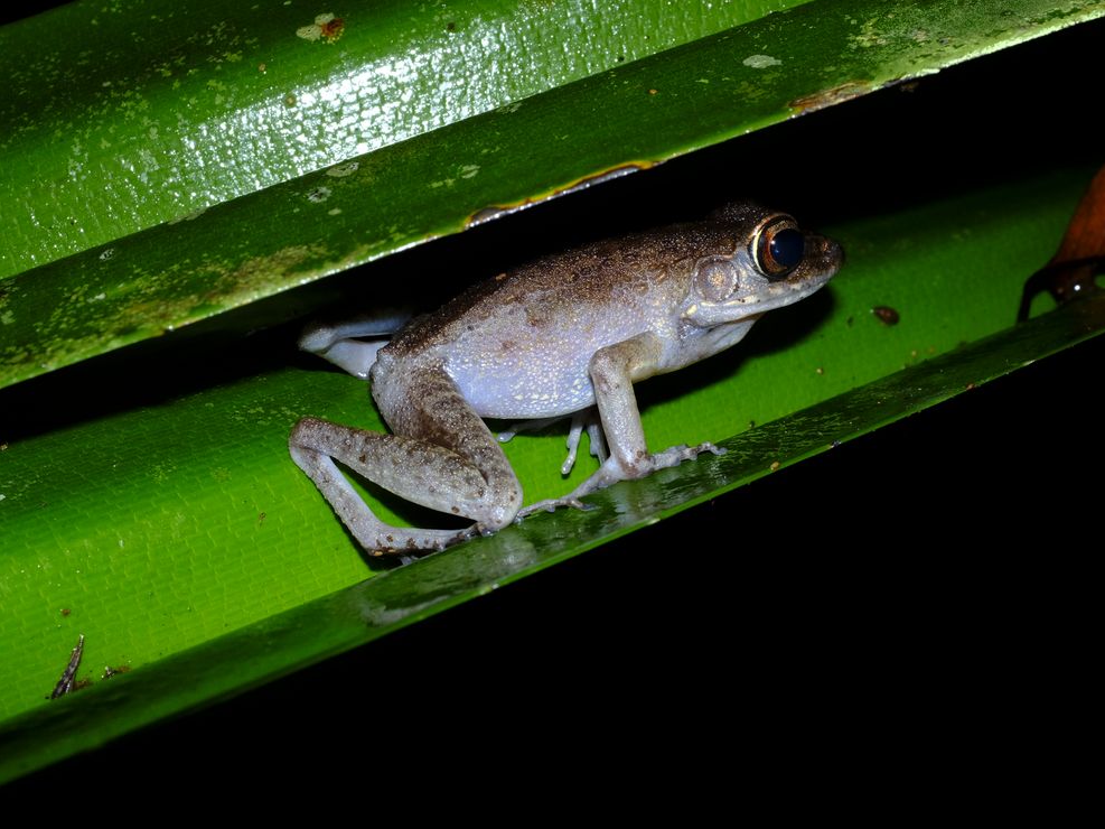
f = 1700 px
the frog at pixel column 548, row 370 depth (meters) = 0.160
